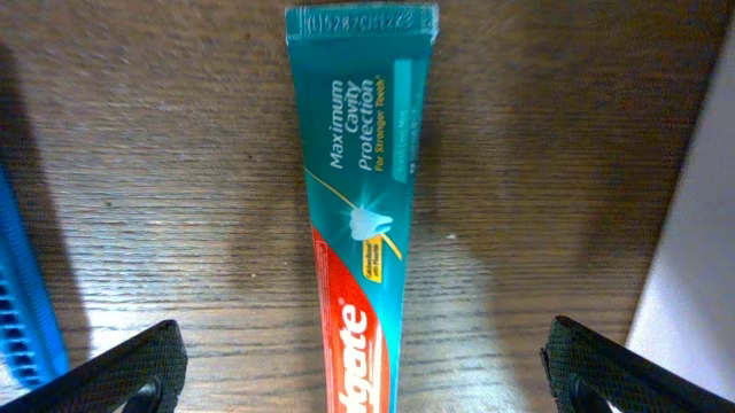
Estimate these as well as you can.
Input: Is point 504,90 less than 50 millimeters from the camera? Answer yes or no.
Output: no
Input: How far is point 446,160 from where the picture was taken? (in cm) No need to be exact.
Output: The camera is 10 centimeters from point 446,160.
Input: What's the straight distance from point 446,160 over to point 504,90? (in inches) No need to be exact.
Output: Just about 1 inch.
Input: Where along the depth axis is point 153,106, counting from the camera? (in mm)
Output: Its depth is about 93 millimeters.
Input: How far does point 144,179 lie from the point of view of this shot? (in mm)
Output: It's roughly 99 millimeters from the lens.
